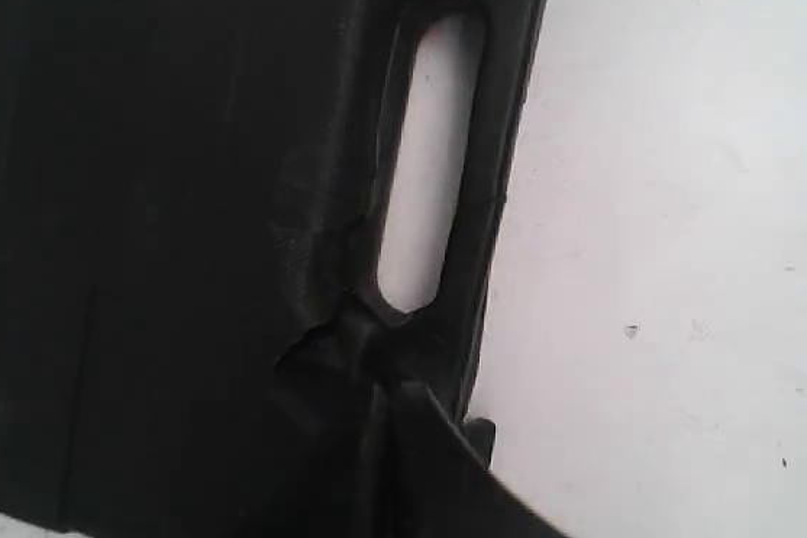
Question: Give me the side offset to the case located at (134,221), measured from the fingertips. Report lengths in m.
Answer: left by 0.072 meters

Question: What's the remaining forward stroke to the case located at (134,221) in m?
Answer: about 0.105 meters

